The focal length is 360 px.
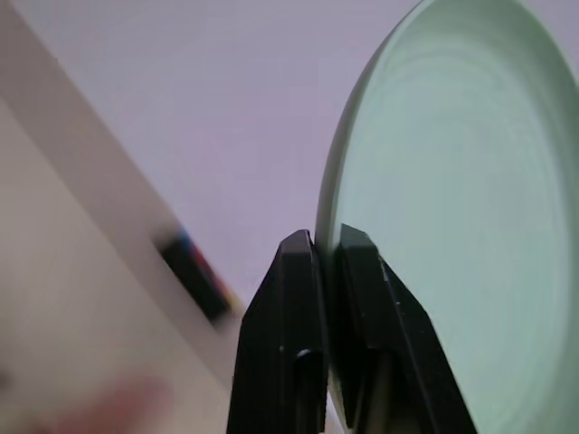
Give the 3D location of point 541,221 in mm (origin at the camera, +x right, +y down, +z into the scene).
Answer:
(128, 2, 176)

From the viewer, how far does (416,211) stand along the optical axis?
0.432 feet

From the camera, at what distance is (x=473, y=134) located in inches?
5.96

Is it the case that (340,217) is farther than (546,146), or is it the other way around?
(546,146)

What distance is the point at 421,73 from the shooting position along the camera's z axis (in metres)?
0.128

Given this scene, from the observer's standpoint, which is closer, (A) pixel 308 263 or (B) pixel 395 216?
(A) pixel 308 263

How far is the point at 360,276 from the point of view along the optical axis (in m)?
0.071

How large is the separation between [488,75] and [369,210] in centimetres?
8.9

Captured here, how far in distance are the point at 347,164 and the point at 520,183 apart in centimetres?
13.2

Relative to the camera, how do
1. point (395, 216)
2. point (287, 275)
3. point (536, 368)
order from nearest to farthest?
point (287, 275) → point (395, 216) → point (536, 368)

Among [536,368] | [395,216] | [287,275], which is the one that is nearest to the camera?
[287,275]

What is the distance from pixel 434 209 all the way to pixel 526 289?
73 mm

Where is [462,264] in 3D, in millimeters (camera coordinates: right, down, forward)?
(72, 20, 145)

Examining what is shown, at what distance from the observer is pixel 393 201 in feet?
0.410

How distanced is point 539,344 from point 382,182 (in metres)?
0.118

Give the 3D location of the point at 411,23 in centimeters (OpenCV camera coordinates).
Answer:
(3.9, -5.9, 10.9)

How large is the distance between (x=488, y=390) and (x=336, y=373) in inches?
4.41

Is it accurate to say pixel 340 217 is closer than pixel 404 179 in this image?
Yes

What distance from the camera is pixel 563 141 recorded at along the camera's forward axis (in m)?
0.177

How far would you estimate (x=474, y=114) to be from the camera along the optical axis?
151 mm

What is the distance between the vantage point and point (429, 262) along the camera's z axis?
0.441 ft

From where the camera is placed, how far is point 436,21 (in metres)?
0.123

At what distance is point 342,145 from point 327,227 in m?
0.020
